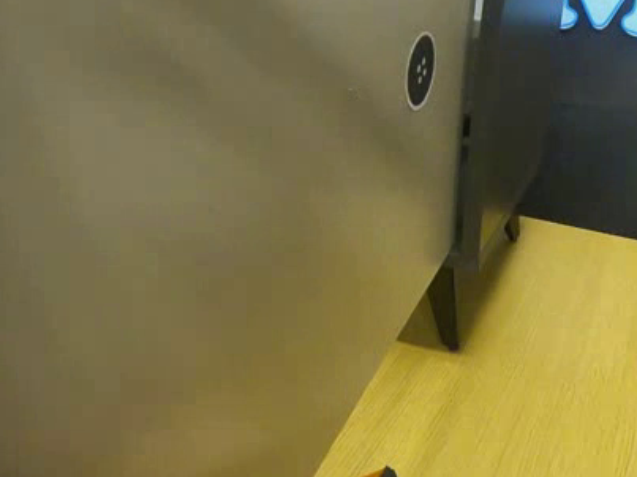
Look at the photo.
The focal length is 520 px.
depth reading for pixel x=490, y=384 (cm)	42.5
camera distance difference pixel x=405, y=383 vs pixel x=538, y=435 (cm)	8.9
pixel x=505, y=297 vs pixel x=598, y=392 closest	pixel x=598, y=392
front-most of pixel x=631, y=253, pixel x=433, y=449	pixel x=433, y=449
true distance pixel x=490, y=384 to pixel x=538, y=435 (cm)	7.7
